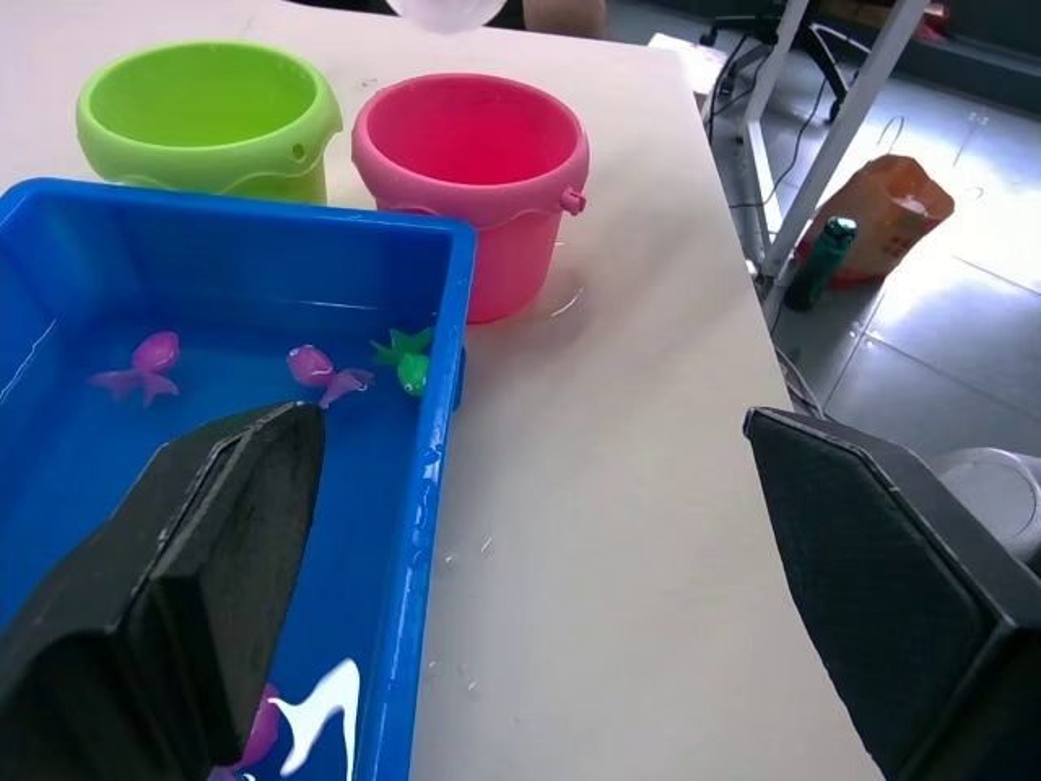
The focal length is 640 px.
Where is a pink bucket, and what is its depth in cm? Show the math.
Pixel: (482, 150)
Edge pixels: (412, 80), (550, 255)
Span in pixels = √((550 − 412)² + (255 − 80)²) = 223 px
Actual span ≈ 11.5 cm
Distance from the camera = focal length × actual span ÷ span in pixels = 640 × 11.5 ÷ 223 = 33.0 cm
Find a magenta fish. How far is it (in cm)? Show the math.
Pixel: (313, 370)
Edge pixels: (286, 361), (350, 391)
Span in pixels = √((350 − 286)² + (391 − 361)²) = 71 px
Actual span ≈ 3.2 cm
Distance from the camera = focal length × actual span ÷ span in pixels = 640 × 3.2 ÷ 71 = 28.8 cm
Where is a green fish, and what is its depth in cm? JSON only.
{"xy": [407, 349], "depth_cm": 28.6}
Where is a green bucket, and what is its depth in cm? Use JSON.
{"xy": [233, 117], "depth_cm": 34.2}
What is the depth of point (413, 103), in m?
0.326
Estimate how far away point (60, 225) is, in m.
0.264
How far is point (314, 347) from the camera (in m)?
0.294
